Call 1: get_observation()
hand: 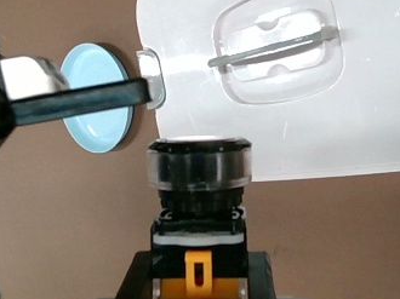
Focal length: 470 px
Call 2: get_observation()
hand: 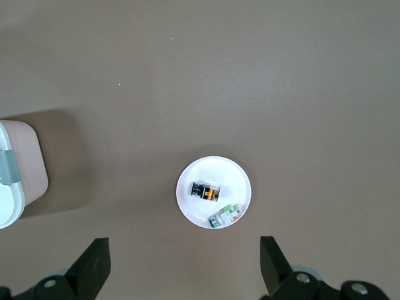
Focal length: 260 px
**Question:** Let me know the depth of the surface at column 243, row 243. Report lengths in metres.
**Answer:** Around 0.665 metres

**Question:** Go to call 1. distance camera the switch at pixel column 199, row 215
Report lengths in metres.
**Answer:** Around 0.139 metres

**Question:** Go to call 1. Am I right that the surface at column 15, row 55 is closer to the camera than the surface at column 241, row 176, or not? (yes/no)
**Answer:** No

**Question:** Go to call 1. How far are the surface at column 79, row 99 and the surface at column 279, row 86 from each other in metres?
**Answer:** Around 0.274 metres

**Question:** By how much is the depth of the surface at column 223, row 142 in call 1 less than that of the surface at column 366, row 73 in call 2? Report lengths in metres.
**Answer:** 0.467 metres

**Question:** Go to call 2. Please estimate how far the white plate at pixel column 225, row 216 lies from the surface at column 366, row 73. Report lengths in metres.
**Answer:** Around 0.483 metres

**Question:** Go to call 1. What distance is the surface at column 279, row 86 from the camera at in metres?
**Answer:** Around 0.412 metres

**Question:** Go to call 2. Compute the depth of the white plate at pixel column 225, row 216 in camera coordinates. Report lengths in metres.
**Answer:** Around 0.627 metres

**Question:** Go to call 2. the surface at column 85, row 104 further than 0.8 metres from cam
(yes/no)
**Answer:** No

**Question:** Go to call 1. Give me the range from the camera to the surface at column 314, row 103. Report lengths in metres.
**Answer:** Around 0.393 metres

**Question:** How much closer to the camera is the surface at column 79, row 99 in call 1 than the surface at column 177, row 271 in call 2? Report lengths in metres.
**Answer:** 0.513 metres

